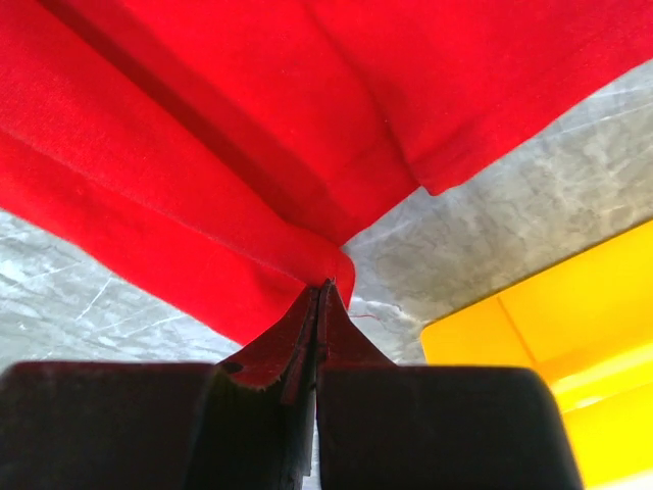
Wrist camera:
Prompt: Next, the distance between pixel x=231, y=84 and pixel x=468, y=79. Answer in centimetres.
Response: 7.7cm

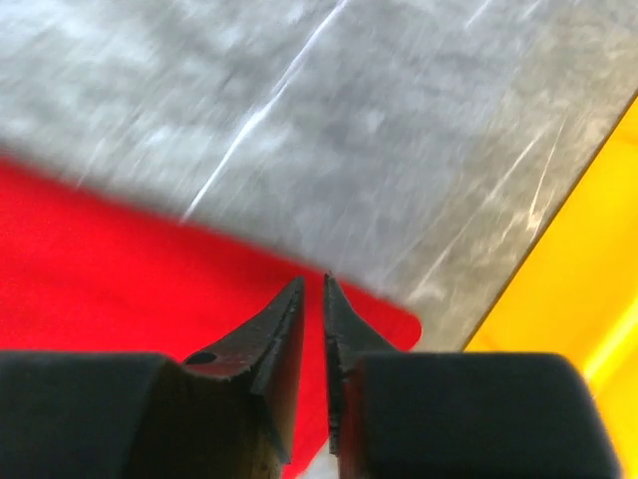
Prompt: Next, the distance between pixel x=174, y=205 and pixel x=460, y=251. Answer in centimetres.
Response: 13.7cm

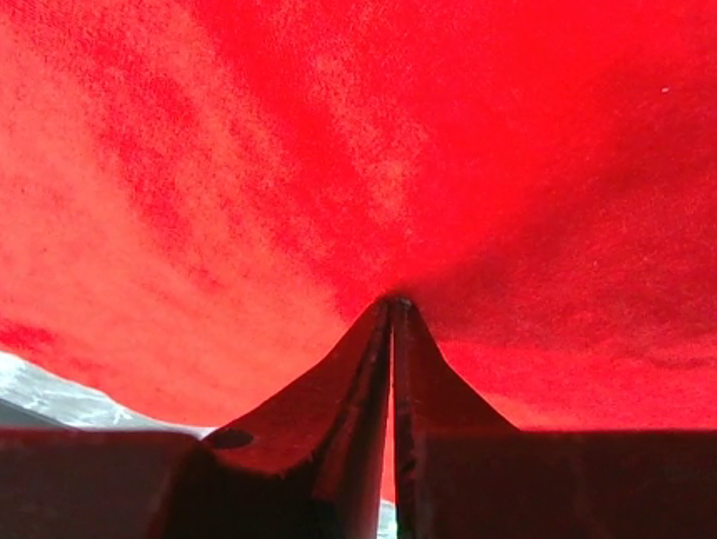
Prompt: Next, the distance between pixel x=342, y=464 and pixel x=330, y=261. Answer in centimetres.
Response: 6.9cm

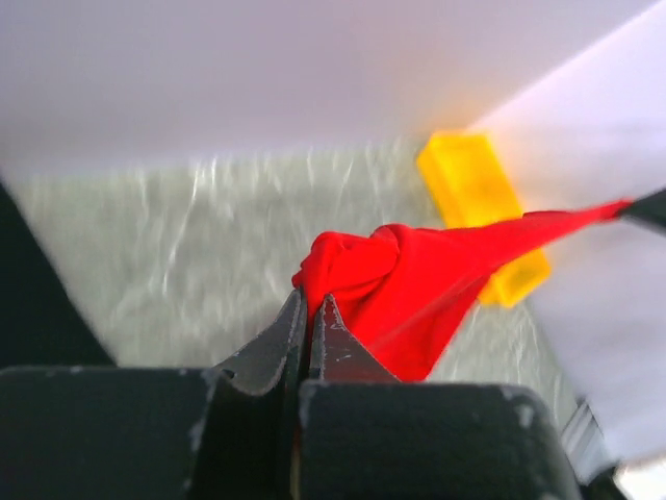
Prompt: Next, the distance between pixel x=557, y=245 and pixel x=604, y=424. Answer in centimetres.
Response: 44.0cm

